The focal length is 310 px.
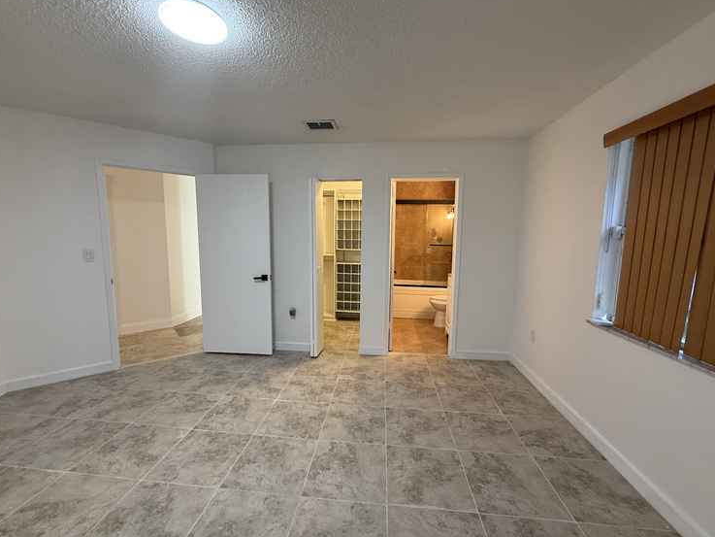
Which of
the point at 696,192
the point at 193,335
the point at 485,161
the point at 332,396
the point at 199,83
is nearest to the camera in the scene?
the point at 696,192

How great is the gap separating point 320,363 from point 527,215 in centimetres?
263

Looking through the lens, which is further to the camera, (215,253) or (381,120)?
(215,253)

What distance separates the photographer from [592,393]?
212cm

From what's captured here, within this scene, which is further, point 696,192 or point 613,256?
point 613,256

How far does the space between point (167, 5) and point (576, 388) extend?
328cm

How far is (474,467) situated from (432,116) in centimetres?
255

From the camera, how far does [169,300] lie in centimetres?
450

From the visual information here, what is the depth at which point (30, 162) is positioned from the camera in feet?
8.50

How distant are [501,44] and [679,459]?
221 cm

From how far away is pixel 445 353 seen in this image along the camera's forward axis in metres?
3.66

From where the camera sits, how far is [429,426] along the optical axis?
223 cm

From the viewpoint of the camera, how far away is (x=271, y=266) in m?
3.55

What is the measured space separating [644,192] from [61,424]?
4.06 meters

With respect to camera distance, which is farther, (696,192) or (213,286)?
(213,286)

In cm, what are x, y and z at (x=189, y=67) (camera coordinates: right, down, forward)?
(-100, -120, 184)

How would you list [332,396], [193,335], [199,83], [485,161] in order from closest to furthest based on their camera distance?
[199,83]
[332,396]
[485,161]
[193,335]

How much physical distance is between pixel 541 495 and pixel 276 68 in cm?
282

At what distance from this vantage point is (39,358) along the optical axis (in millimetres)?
2713

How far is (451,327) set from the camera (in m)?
3.49

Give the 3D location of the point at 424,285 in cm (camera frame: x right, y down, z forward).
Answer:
(114, 30, 532)

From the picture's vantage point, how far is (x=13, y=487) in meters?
1.62

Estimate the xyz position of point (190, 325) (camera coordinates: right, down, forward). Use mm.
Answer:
(-2522, 867, 4625)
